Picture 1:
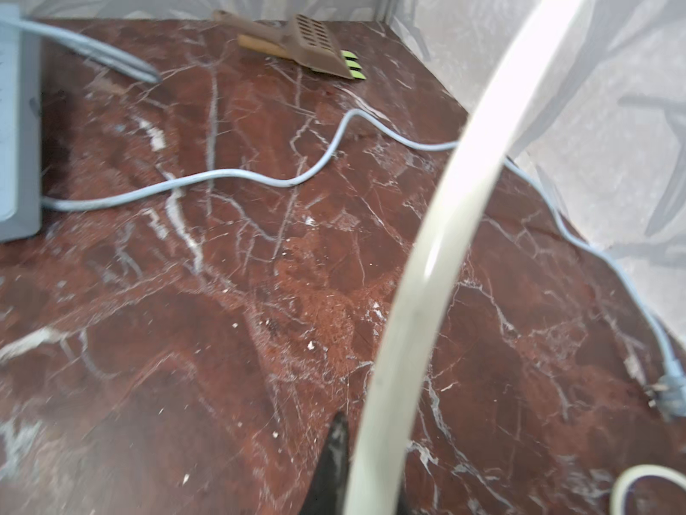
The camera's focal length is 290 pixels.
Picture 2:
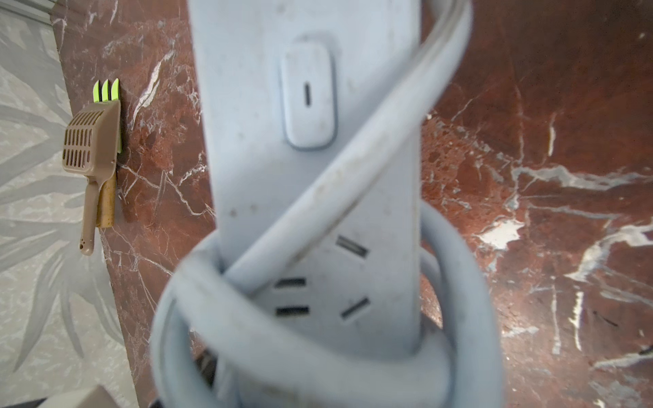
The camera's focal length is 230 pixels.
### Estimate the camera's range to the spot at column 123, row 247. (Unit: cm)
35.6

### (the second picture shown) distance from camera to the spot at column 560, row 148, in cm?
12.0

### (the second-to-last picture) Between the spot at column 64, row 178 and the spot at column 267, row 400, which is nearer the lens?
spot at column 267, row 400

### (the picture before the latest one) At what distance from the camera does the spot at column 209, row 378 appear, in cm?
22.2

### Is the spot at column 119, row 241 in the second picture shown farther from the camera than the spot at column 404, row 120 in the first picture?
No

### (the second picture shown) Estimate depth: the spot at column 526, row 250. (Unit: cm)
13.2

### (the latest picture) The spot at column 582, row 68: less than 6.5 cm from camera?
No

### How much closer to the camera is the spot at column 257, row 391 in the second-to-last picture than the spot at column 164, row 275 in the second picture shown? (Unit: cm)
8.9

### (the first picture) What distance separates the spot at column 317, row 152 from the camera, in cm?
36.4

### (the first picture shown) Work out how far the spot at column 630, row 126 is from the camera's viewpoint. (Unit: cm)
36.0

